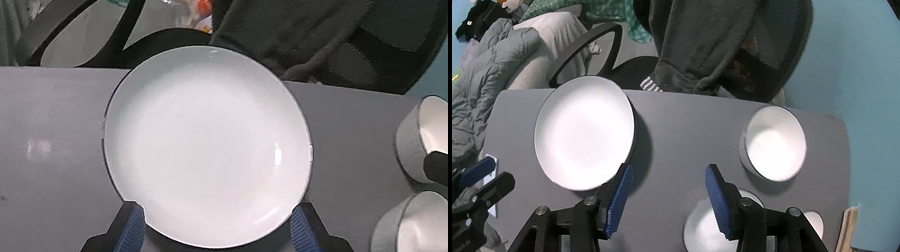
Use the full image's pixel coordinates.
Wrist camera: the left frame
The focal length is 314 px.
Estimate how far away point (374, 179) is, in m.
0.306
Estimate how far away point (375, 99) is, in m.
0.349
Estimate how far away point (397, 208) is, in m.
0.259
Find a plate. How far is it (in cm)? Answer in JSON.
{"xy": [207, 147], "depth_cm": 26.6}
